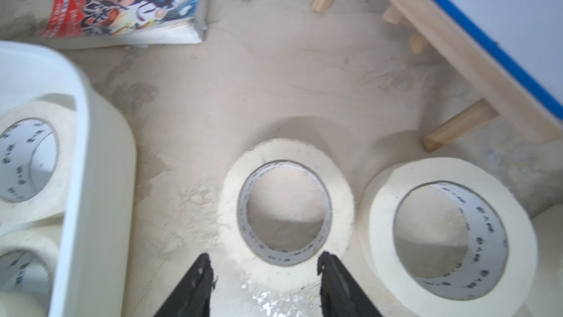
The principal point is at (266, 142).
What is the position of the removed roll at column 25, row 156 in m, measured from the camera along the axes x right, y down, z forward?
[-0.284, 0.017, 0.263]
